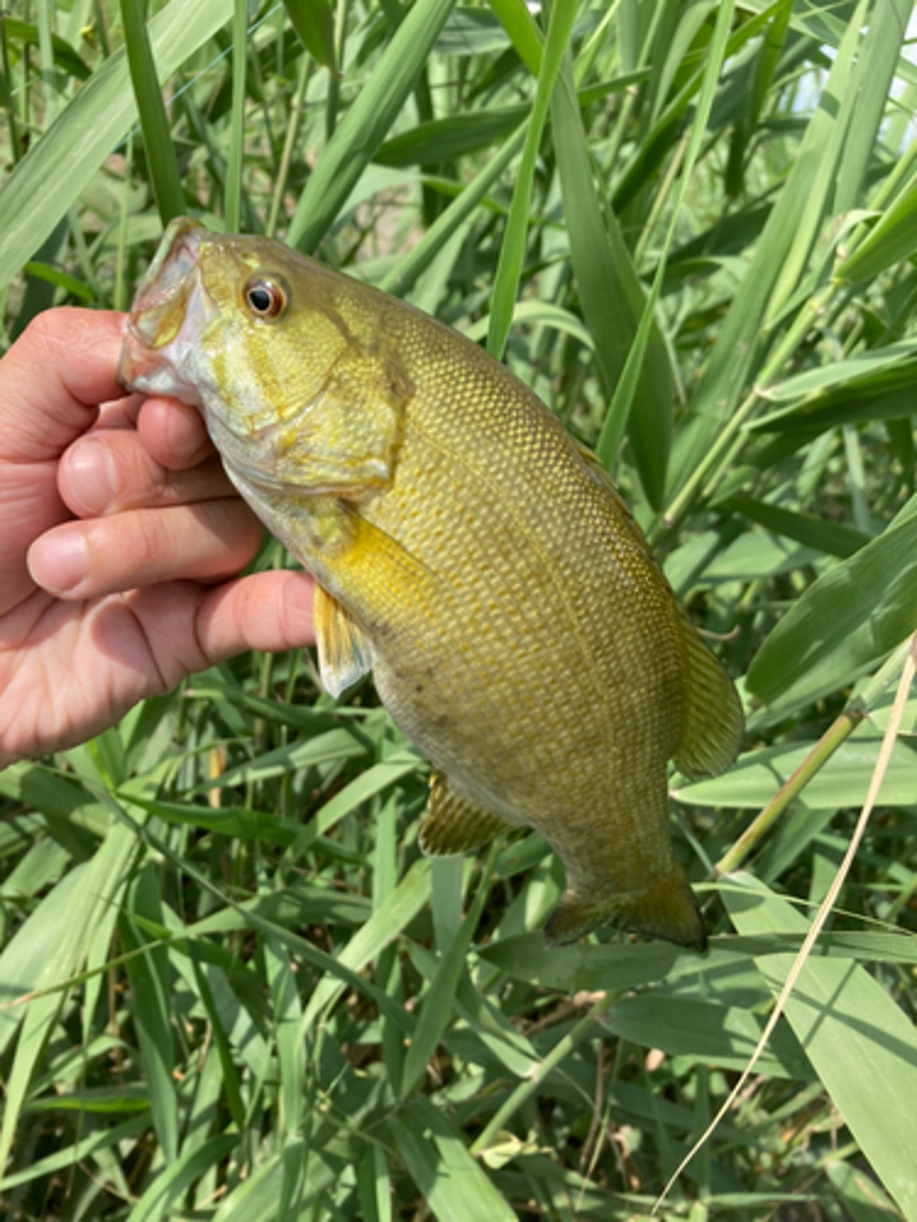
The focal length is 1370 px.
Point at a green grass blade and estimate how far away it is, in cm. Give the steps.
Position in the image: (612, 289)
Edges: (563, 74), (661, 499)
Span in pixels = sqrt((661 - 563)^2 + (499 - 74)^2) = 436 px
True span: about 13.5 cm
Distance from the camera = focal length * true span / span in pixels = 1370 * 13.5 / 436 = 42.4 cm
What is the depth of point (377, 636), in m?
0.38
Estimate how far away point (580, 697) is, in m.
0.38
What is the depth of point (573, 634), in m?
0.38
